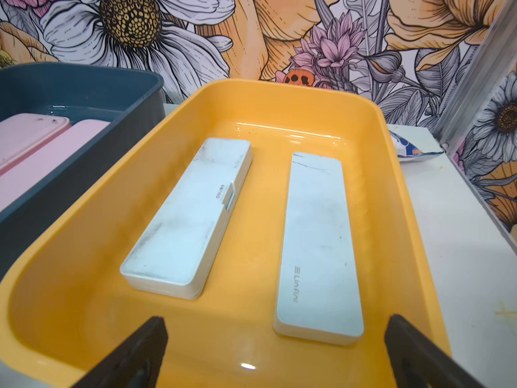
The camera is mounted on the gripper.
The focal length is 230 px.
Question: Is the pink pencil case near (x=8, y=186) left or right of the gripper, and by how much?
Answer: Looks like 269 millimetres left.

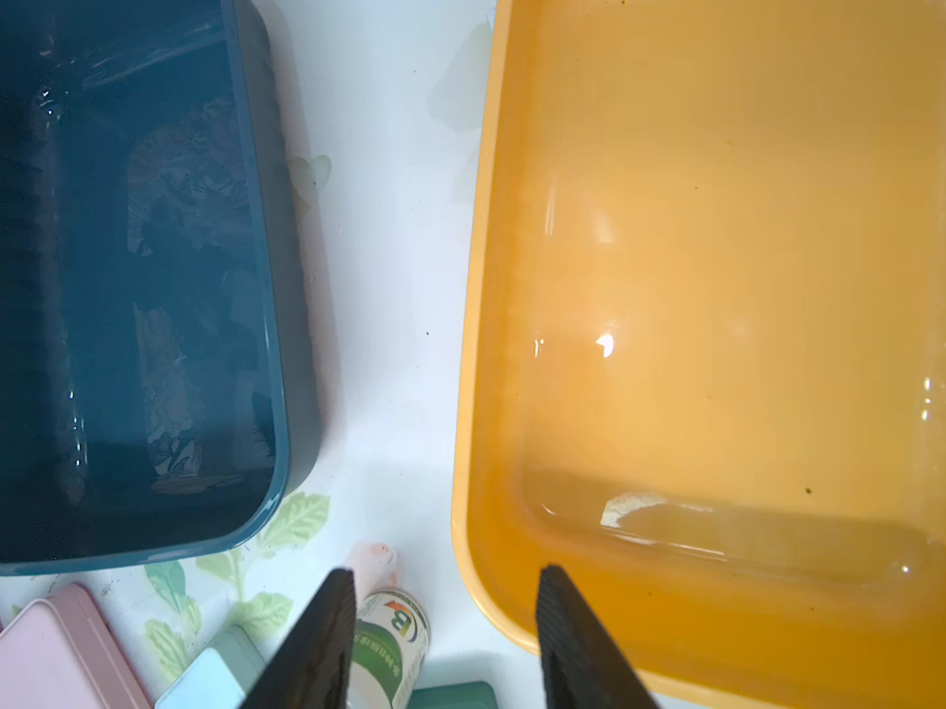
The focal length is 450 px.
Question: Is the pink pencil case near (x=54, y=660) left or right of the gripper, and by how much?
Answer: Looks like 273 millimetres left.

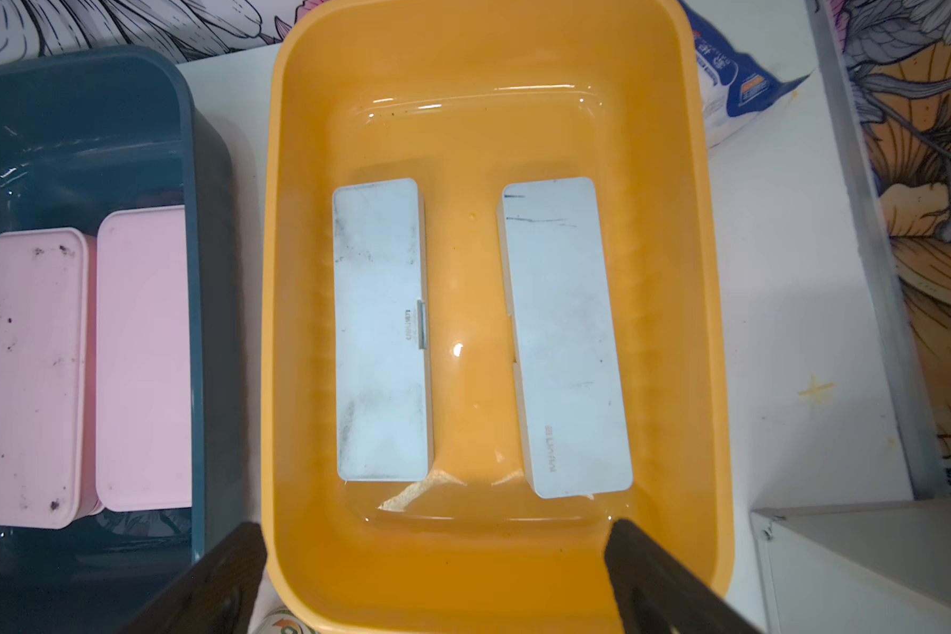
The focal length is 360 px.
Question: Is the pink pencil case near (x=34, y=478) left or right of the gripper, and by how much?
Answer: Looks like 295 millimetres left.

